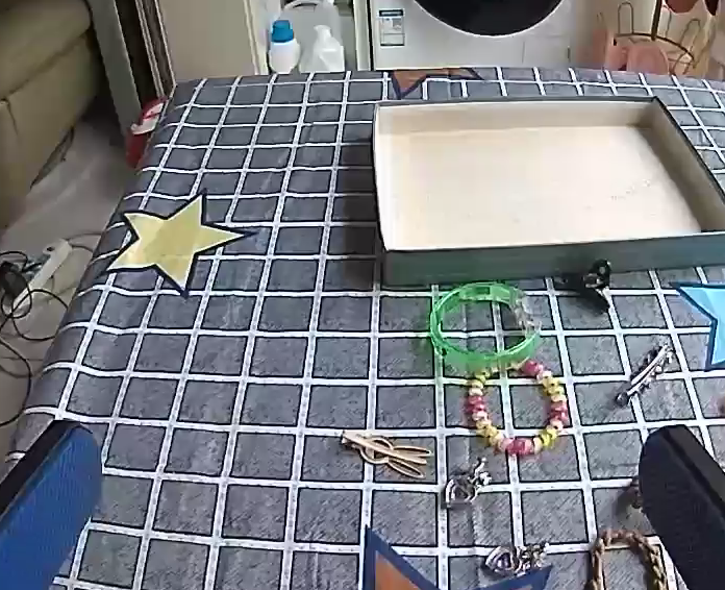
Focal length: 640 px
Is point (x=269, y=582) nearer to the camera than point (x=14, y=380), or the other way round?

Point (x=269, y=582) is in front.

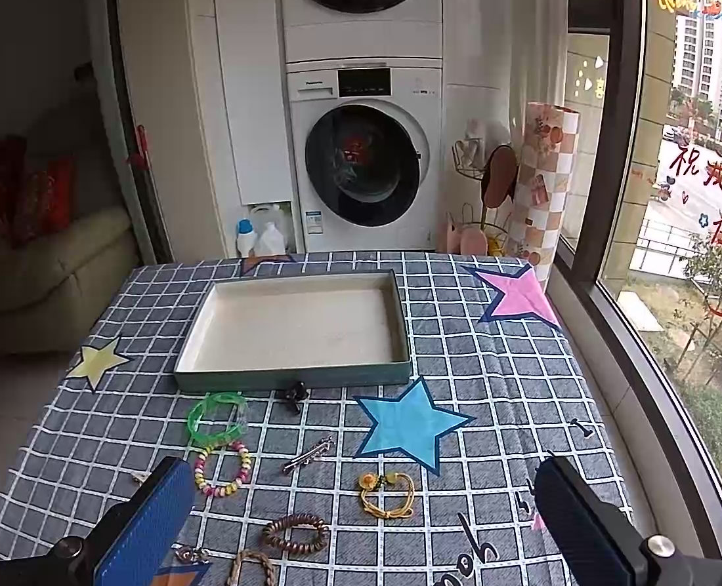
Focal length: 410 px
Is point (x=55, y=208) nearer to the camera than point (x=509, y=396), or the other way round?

Point (x=509, y=396) is in front.

